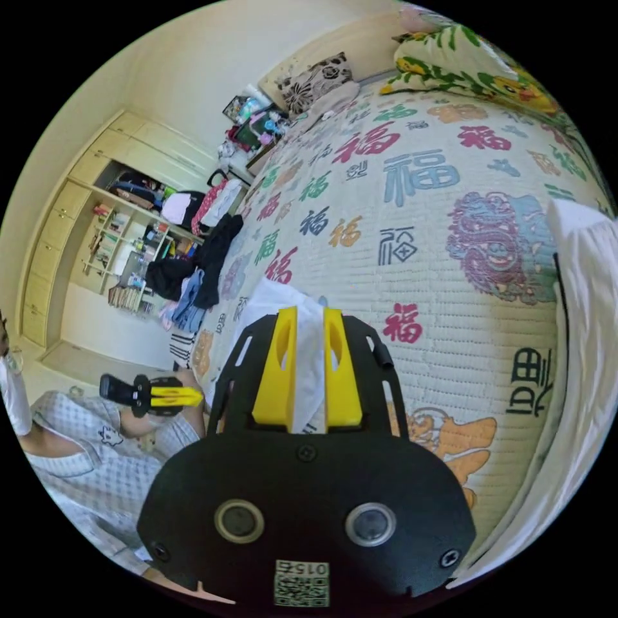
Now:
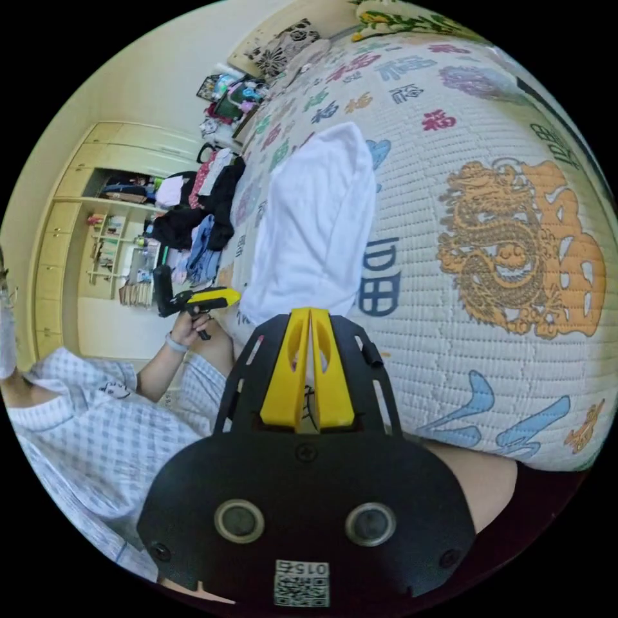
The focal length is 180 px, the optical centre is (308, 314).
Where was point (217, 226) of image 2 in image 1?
[204, 288]
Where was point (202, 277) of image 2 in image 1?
[186, 328]
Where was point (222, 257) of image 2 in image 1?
[205, 317]
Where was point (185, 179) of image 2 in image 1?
[192, 199]
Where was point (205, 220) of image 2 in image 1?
[196, 274]
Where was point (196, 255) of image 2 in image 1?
[183, 308]
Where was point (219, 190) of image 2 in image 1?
[214, 244]
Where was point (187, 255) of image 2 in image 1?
[174, 306]
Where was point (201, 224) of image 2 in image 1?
[191, 277]
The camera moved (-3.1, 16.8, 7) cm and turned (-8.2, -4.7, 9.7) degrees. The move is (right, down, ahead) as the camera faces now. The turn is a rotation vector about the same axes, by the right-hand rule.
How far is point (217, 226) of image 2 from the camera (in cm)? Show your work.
Match in image 1: (204, 288)
Lens distortion: too large to triangulate
Depth by eye ≈ 49.5 cm
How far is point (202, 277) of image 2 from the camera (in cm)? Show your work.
Match in image 1: (186, 328)
Lens distortion: too large to triangulate
Depth by eye ≈ 56.1 cm
